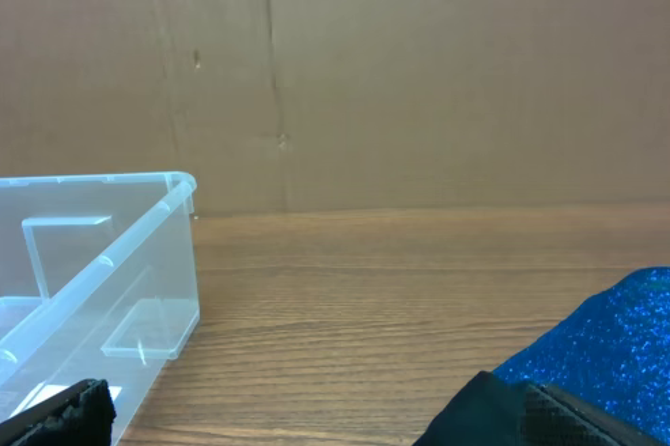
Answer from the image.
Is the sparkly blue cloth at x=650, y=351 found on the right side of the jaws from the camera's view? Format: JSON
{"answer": true}
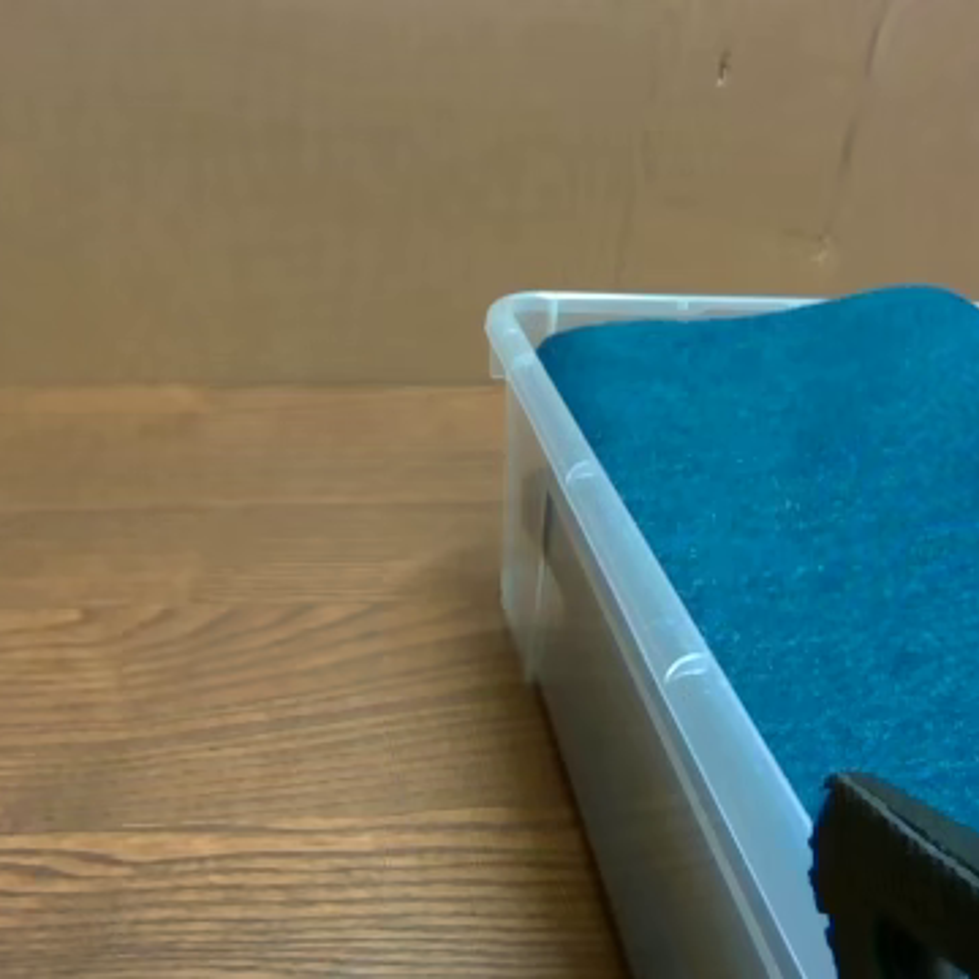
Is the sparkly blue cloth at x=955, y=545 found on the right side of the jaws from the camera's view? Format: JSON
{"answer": true}
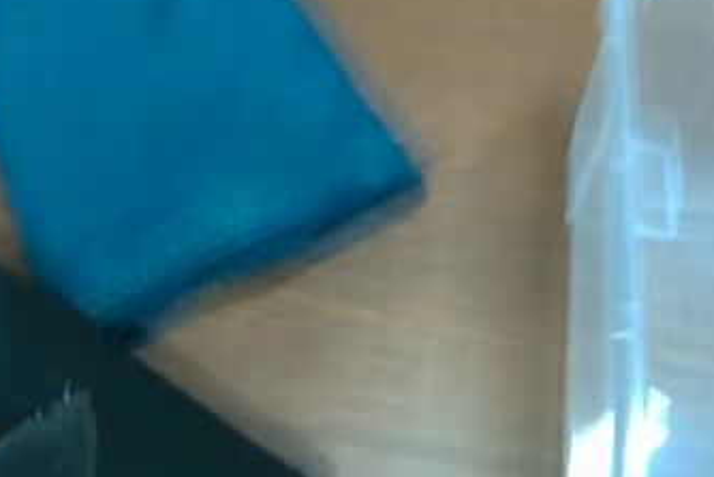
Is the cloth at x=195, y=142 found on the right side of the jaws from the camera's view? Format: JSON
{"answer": false}
